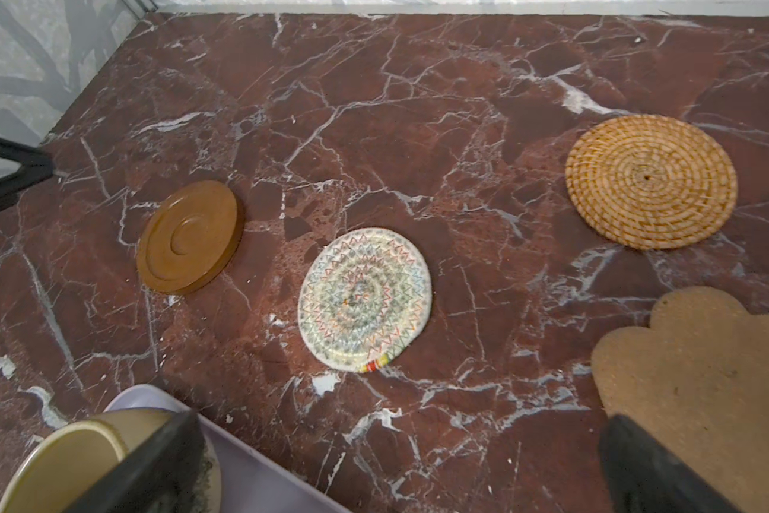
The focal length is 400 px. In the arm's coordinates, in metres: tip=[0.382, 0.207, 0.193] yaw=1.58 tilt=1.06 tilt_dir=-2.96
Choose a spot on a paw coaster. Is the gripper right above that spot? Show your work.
Paw coaster: at (727, 411)
Where the gripper would land: (480, 459)
Gap right in the image ≈ 0.135 m
Gap up in the image ≈ 0.017 m
Image right, in the arm's axes = (cos(yaw), sin(yaw)) = (cos(1.58), sin(1.58)) = (-0.009, 1.000)
Image up, in the arm's axes = (-sin(yaw), cos(yaw)) = (-1.000, -0.009)
Move = gap right · image right + gap up · image up = 0.135 · (-0.009, 1.000) + 0.017 · (-1.000, -0.009) = (-0.018, 0.135) m
New position = tip + move = (0.382, 0.207) + (-0.018, 0.135) = (0.364, 0.342) m
Distance to move = √((-0.018)² + 0.135²) = 0.136 m
Lined up (within 0.02 m)? 0.136 ≥ 0.02, so no
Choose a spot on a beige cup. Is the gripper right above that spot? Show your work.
Beige cup: at (55, 474)
Where the gripper would land: (480, 459)
Gap right in the image ≈ -0.236 m
Gap up in the image ≈ -0.005 m
Image right, in the arm's axes = (cos(yaw), sin(yaw)) = (cos(1.58), sin(1.58)) = (-0.009, 1.000)
Image up, in the arm's axes = (-sin(yaw), cos(yaw)) = (-1.000, -0.009)
Move = gap right · image right + gap up · image up = -0.236 · (-0.009, 1.000) + (-0.005) · (-1.000, -0.009) = (0.007, -0.236) m
New position = tip + move = (0.382, 0.207) + (0.007, -0.236) = (0.389, -0.029) m
Distance to move = √(0.007² + (-0.236)²) = 0.236 m
Lined up (within 0.02 m)? 0.236 ≥ 0.02, so no
